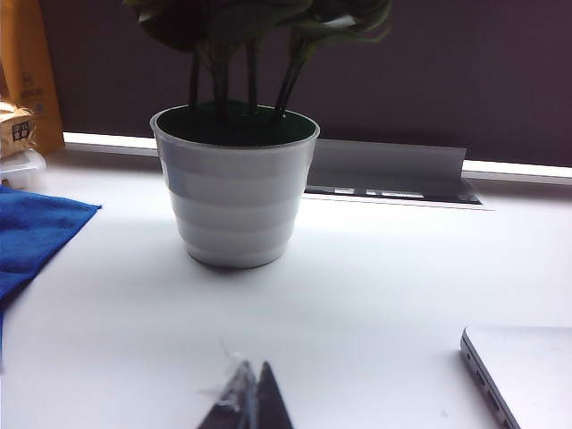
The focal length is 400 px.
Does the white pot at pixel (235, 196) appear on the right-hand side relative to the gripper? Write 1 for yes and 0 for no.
0

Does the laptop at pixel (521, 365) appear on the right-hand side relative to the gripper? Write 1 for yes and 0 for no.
1

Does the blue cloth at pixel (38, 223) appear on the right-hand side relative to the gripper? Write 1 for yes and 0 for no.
0

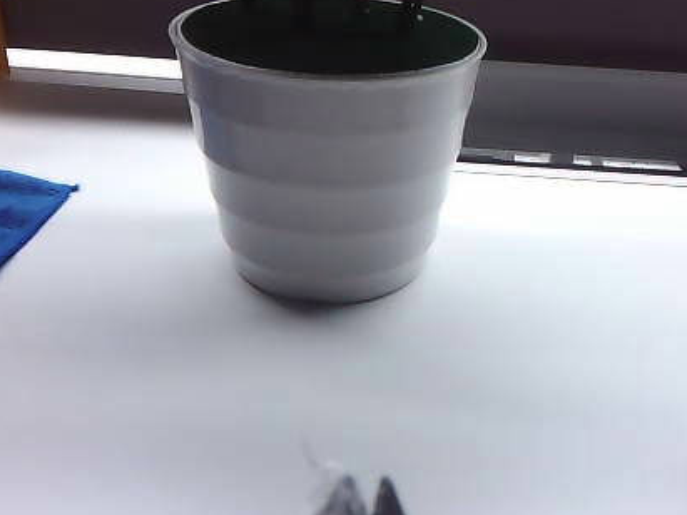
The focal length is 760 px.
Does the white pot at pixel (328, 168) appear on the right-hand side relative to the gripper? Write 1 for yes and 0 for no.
0

